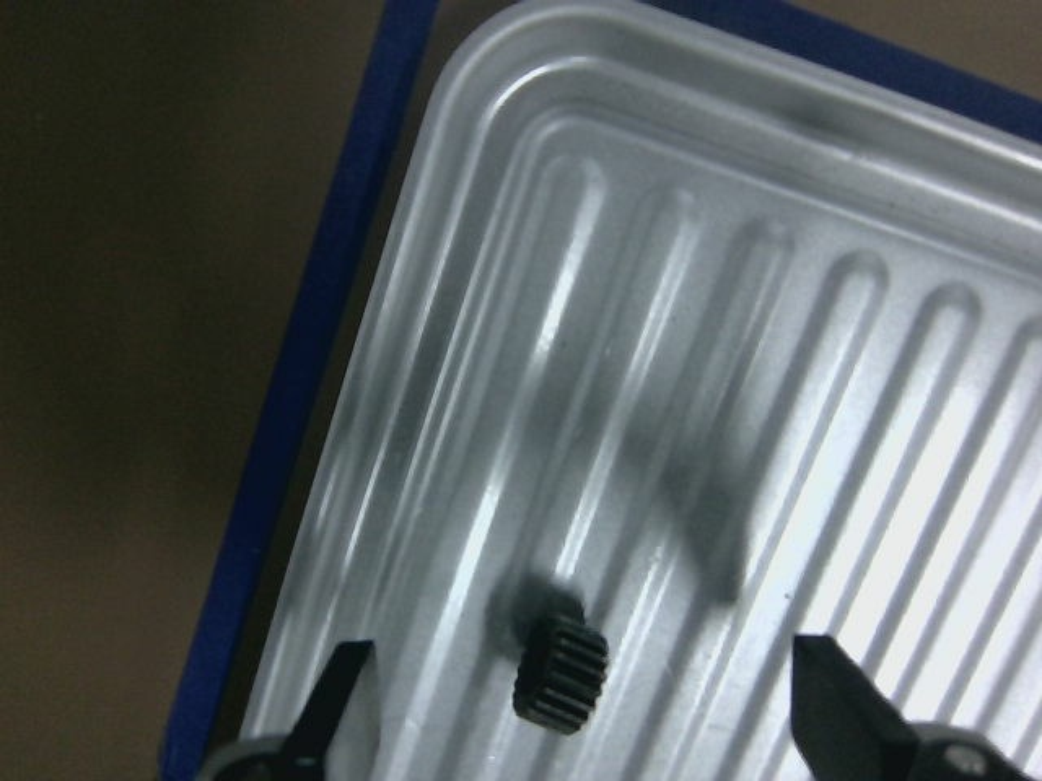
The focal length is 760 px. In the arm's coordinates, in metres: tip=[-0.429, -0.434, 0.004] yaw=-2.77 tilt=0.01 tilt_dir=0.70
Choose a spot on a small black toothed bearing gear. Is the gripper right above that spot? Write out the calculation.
Small black toothed bearing gear: pixel (562, 667)
Where the gripper would land: (580, 663)
Offset right in the picture ≈ -0.005 m
Offset up in the picture ≈ 0.002 m
Picture right, in the arm's axes = (cos(yaw), sin(yaw)) = (cos(-2.77), sin(-2.77)) = (-0.932, -0.363)
Picture up, in the arm's axes = (-sin(yaw), cos(yaw)) = (0.363, -0.932)
Move = offset right × picture right + offset up × picture up = -0.005 × (-0.932, -0.363) + 0.002 × (0.363, -0.932) = (0.005, 0.000) m
Target = tip + move = (-0.429, -0.434) + (0.005, 0.000) = (-0.424, -0.434) m
Distance to move = √(0.005² + 0.000²) = 0.005 m
Lined up (within 0.02 m)? 0.005 < 0.02, so yes
